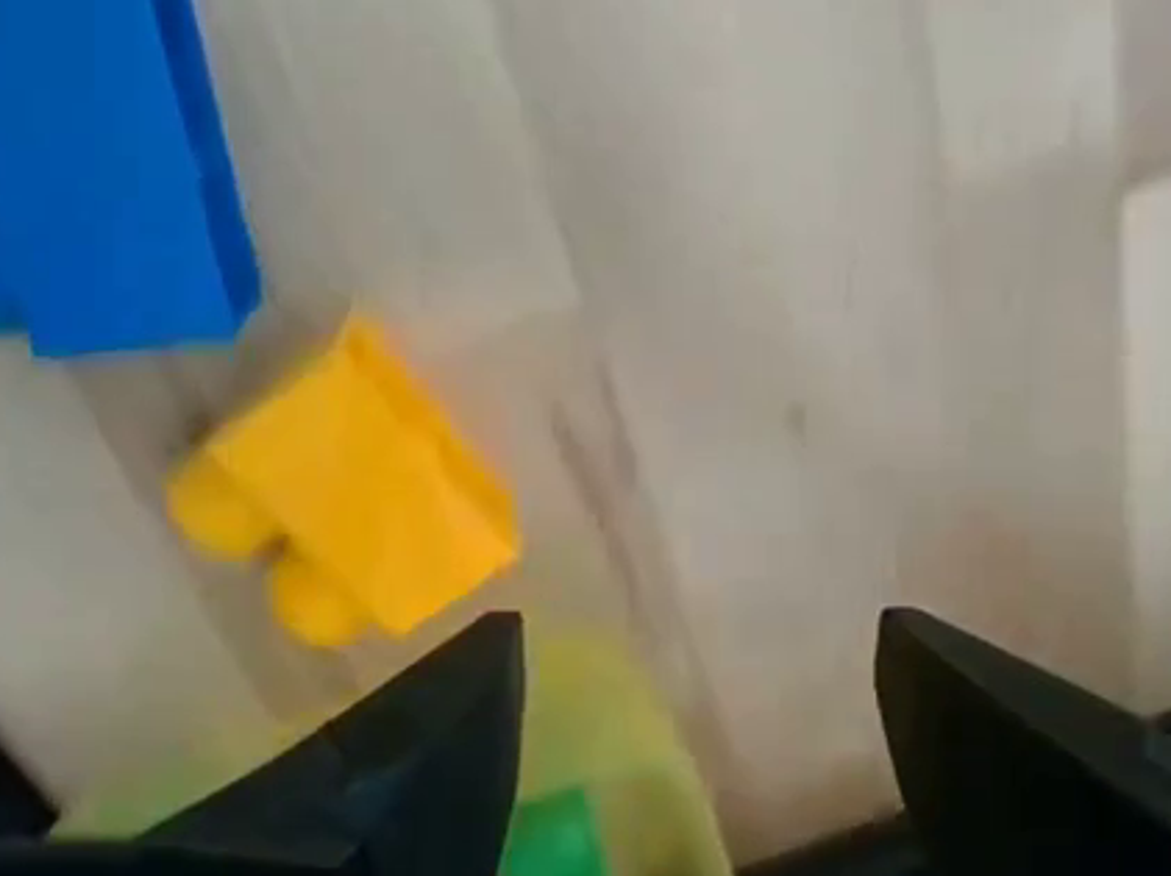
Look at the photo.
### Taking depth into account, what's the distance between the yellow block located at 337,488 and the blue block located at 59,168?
around 7.7 cm

